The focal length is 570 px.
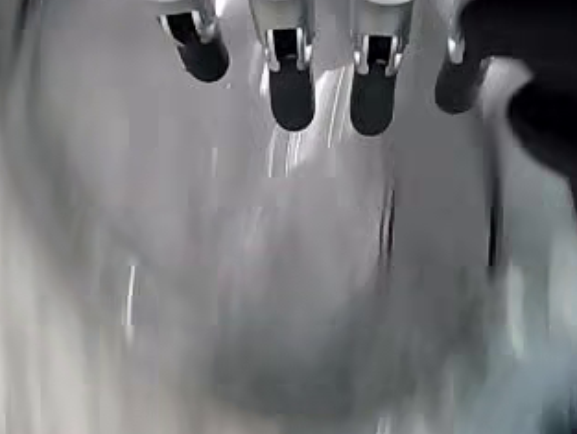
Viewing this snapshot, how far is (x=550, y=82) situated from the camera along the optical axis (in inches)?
2.73

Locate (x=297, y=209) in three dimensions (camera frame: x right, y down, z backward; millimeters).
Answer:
(6, -4, -337)

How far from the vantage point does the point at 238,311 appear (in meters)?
0.37

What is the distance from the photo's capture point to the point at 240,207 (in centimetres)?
34.9

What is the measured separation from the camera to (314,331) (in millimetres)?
364

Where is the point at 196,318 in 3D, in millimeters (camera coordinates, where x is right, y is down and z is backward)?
(-59, 66, -383)

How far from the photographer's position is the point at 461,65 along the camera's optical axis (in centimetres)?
13.8

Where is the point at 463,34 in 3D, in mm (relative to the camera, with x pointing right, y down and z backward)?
(24, -25, -77)

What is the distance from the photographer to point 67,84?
0.36 meters

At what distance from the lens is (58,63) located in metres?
0.35

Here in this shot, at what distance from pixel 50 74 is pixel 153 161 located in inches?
3.06

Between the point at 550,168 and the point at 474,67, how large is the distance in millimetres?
66

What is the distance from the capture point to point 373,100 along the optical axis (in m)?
0.16

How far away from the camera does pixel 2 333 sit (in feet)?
2.24
